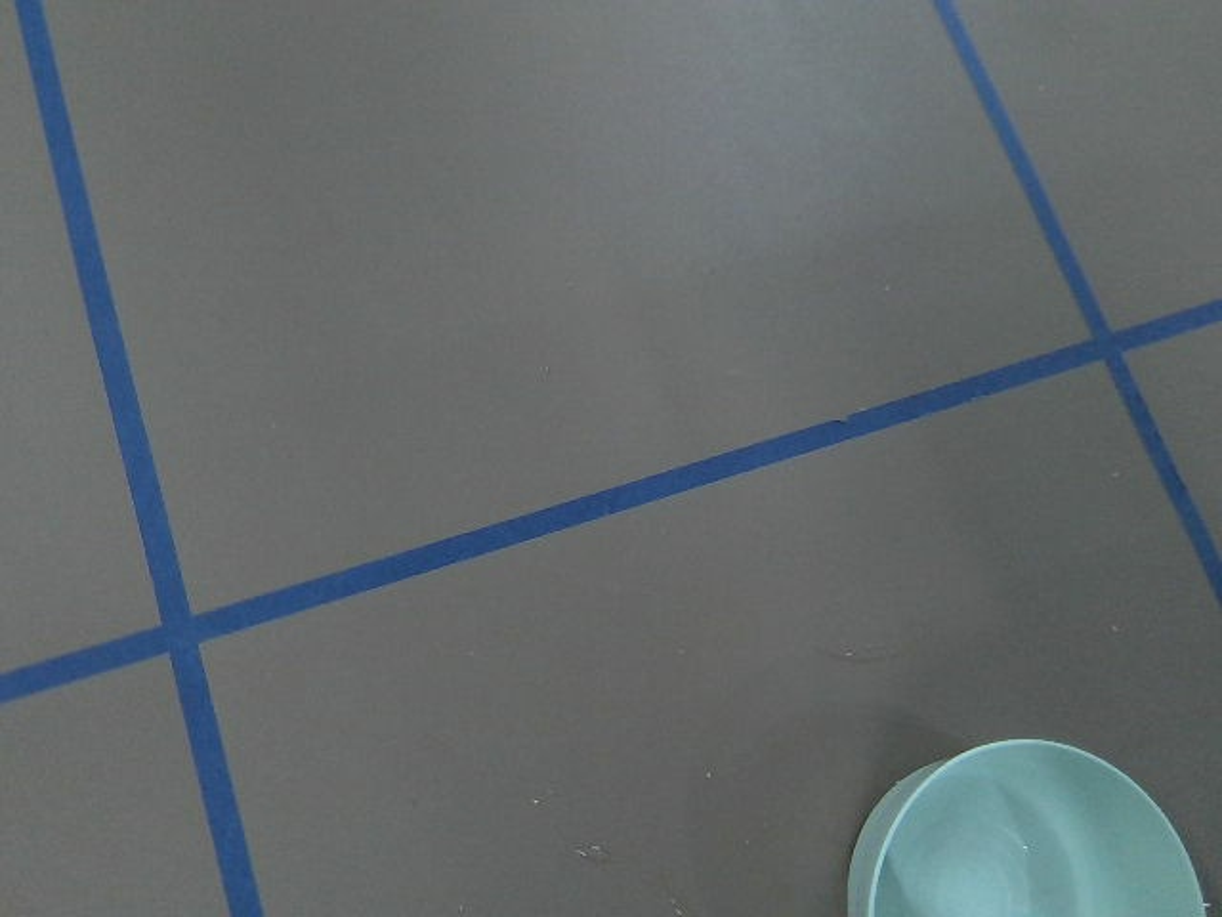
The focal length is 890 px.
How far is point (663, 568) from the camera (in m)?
0.348
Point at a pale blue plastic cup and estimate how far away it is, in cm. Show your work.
Position in the image: (1020, 826)
Endpoints: (863, 828), (1173, 828)
Apparent size = 1173 - 863 = 310 px
Actual size ≈ 11.3 cm
Depth = focal length · actual size / apparent size = 890 · 11.3 / 310 = 32.4 cm
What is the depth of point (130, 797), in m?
0.304
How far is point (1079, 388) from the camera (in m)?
0.393
